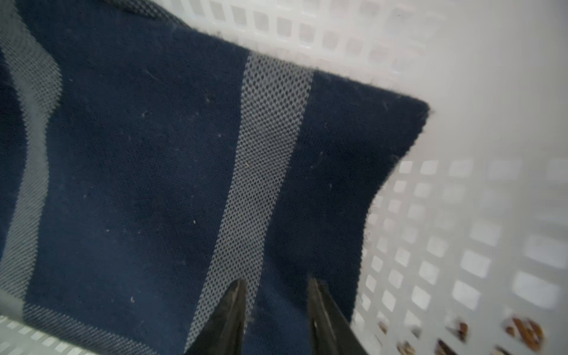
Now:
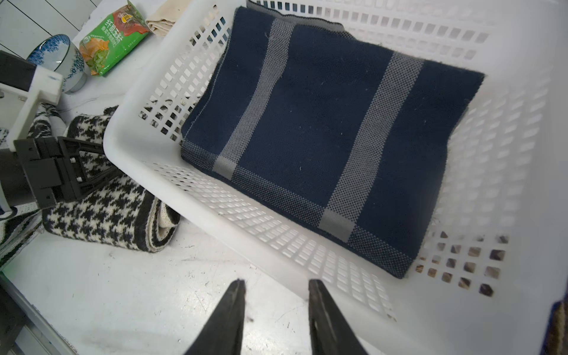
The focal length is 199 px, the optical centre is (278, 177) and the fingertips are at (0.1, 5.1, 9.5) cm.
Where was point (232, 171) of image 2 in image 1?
[21, 315]
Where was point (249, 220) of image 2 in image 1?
out of view
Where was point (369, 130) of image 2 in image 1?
[242, 208]
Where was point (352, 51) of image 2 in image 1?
[161, 56]
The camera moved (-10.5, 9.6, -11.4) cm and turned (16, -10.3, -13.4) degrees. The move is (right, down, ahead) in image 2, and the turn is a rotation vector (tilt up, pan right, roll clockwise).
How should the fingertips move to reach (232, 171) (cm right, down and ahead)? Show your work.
Match in image 1: (21, 315)
Lens distortion: small
Corrected for the turn = (21, 315) rotated by (-16, 10.3, 13.4) degrees = (35, 307)
Disparity in x = 35 - 232 = -197 px
Pixels from centre = 35 - 278 = -243 px
Depth = (focal length * move right - pixels from centre * move ahead) / disparity = (199 * (-10.5) - (-243) * (-11.4)) / (-197) = (-2089.5 - 2770.2) / (-197) = -4859.7 / (-197) = 24.7 cm
Right of the camera = (x - centre x) * depth / focal length = (232 - 278) * 24.7 / 199 = -5.7 cm
Down from the camera = (y - centre y) * depth / focal length = (171 - 177) * 24.7 / 199 = -0.7 cm
Offset = (right, down, depth) - fingertips = (-5.7, -0.7, 24.7) - (0.1, 5.1, 9.5) = (-5.8, -5.8, 15.2) cm
If I closed now, would that point be between the fingertips? no
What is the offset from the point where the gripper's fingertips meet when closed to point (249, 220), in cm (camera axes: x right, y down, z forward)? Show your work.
Match in image 1: out of view, so can't triangulate
Depth by eye: about 17.0 cm
Right of the camera: about -2.5 cm
Down from the camera: about 3.5 cm
Offset = (right, down, depth) - fingertips = (-2.5, 3.5, 17.0) - (0.1, 5.1, 9.5) = (-2.6, -1.6, 7.5) cm
If I closed now, would that point be between the fingertips? no
